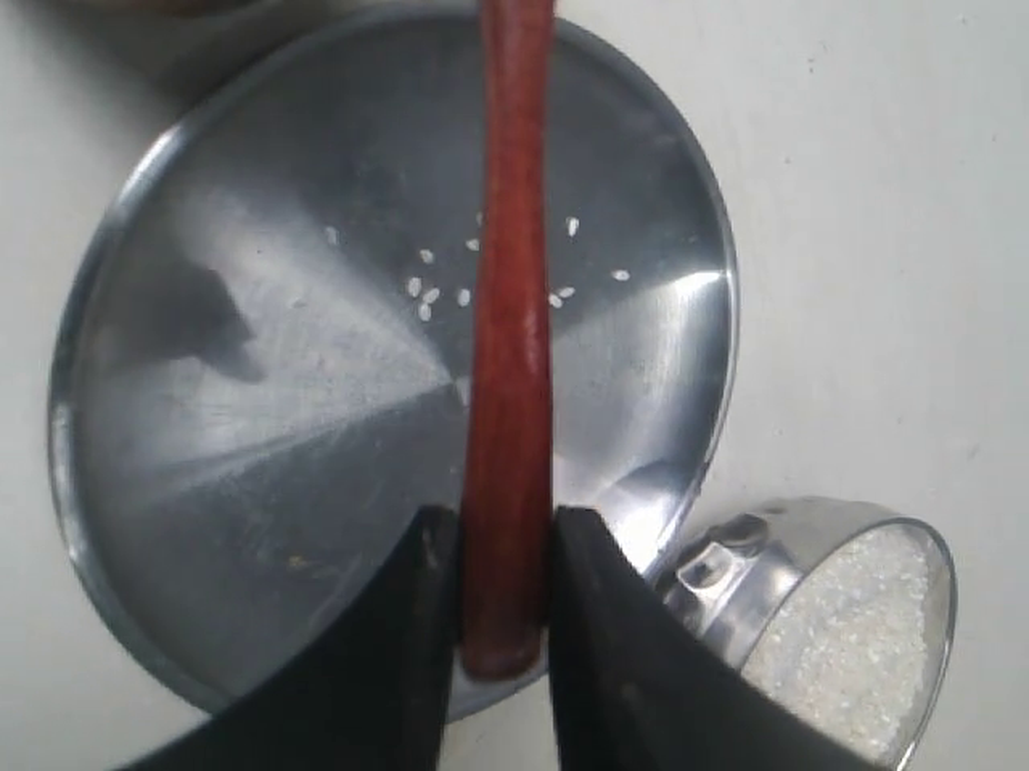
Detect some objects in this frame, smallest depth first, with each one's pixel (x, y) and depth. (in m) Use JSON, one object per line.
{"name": "metal plate", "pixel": [261, 368], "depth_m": 0.194}
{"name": "metal cup", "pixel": [730, 582], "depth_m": 0.246}

